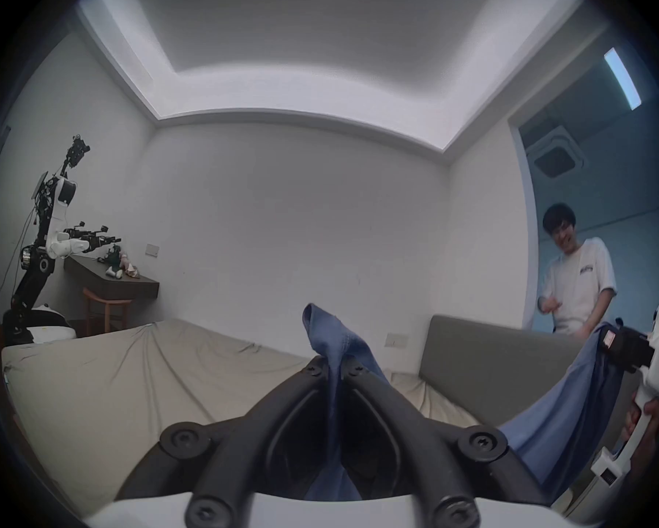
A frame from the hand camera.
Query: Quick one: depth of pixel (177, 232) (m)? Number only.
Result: 1.49
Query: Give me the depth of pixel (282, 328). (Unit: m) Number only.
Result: 1.45
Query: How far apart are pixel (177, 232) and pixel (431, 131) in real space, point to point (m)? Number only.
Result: 2.39
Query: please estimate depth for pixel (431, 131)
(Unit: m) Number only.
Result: 1.46
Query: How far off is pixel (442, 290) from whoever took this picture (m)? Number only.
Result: 1.52
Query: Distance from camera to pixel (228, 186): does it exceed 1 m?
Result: Yes.
